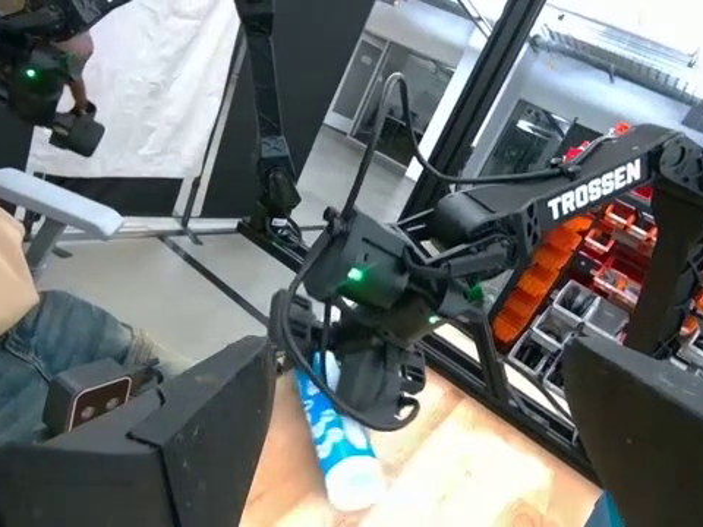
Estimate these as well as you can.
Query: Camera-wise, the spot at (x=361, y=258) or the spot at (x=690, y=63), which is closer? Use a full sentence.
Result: Looking at the spot at (x=361, y=258) and the spot at (x=690, y=63), the camera sits closer to the spot at (x=361, y=258).
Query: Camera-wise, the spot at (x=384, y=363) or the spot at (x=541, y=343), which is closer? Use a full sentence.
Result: Looking at the spot at (x=384, y=363) and the spot at (x=541, y=343), the camera sits closer to the spot at (x=384, y=363).
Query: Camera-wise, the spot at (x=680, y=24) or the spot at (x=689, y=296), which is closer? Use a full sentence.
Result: Looking at the spot at (x=680, y=24) and the spot at (x=689, y=296), the camera sits closer to the spot at (x=689, y=296).
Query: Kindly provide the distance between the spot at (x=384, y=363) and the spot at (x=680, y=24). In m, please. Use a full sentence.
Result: Measured in 3D, the distance from the spot at (x=384, y=363) to the spot at (x=680, y=24) is 3.9 m.
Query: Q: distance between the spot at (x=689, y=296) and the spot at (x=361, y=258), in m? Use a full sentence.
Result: The spot at (x=689, y=296) and the spot at (x=361, y=258) sit about 0.4 m from each other.
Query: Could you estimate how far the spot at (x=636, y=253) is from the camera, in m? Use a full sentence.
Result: The camera sees the spot at (x=636, y=253) at a depth of 2.0 m.
